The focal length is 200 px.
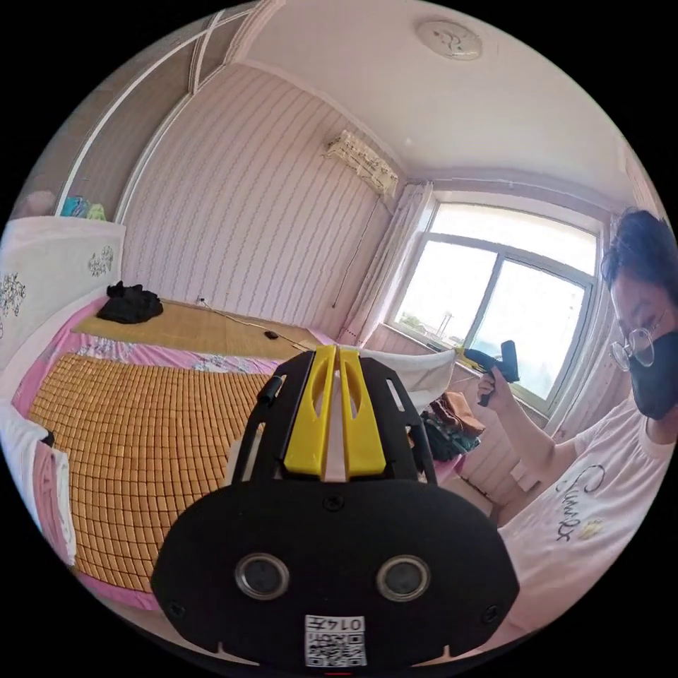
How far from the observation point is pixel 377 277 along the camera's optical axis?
2.360 meters

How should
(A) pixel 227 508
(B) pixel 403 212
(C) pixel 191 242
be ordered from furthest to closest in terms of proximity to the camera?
(B) pixel 403 212, (C) pixel 191 242, (A) pixel 227 508

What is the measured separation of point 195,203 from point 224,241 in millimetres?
413

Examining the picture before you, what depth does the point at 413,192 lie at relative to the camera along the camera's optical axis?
6.707ft

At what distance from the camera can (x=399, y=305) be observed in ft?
8.155

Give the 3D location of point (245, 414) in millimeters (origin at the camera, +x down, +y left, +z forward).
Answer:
(249, 351, 641)

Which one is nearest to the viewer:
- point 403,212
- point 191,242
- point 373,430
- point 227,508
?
point 227,508

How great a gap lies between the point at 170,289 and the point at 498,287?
10.066 feet

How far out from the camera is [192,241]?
3.785 feet

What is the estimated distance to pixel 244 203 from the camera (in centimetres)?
125.7

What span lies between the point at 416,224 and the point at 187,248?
7.958 feet

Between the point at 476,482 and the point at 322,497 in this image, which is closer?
the point at 322,497

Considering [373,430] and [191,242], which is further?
[191,242]

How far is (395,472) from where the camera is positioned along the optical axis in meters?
0.058

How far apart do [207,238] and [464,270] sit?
101.60 inches

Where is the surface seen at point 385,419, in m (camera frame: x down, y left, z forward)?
(0.030, -0.017, 0.076)

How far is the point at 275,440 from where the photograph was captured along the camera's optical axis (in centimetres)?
6.6

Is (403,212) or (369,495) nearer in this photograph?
(369,495)

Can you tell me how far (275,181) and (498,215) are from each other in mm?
2447

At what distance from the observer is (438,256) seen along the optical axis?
85.75 inches

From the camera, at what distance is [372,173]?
5.605 feet

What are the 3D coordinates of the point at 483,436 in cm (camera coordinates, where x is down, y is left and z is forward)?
(83.5, -130.1, 145.6)

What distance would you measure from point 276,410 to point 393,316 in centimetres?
258.3
